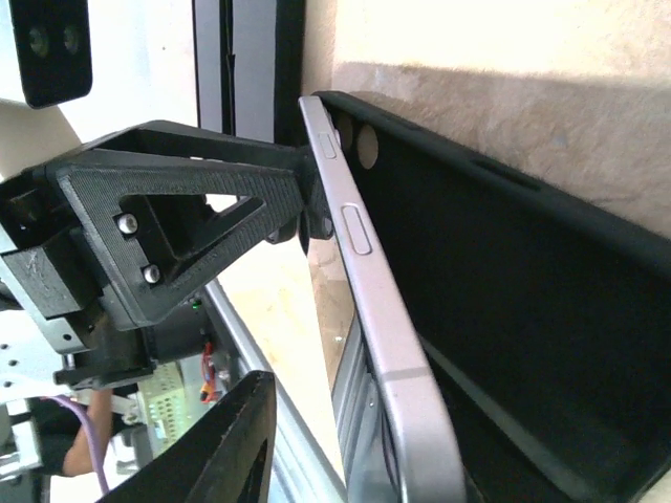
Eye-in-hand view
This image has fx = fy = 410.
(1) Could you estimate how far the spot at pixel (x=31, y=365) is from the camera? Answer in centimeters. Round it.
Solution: Approximately 36cm
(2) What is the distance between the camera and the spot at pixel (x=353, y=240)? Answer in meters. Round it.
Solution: Approximately 0.09m
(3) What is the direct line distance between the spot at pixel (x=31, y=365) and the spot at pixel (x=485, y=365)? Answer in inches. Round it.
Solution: Approximately 16in
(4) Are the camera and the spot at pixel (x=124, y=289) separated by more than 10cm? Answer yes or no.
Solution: Yes
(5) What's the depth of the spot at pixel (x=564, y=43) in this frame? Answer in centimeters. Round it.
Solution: Approximately 9cm
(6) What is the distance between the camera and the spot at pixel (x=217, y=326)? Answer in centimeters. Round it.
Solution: Approximately 43cm
